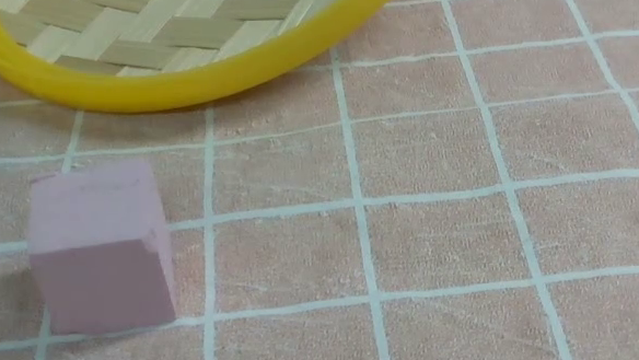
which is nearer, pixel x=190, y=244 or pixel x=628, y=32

Pixel x=190, y=244

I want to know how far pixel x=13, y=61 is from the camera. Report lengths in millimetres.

About 378 millimeters

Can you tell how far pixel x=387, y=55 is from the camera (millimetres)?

About 383 millimeters

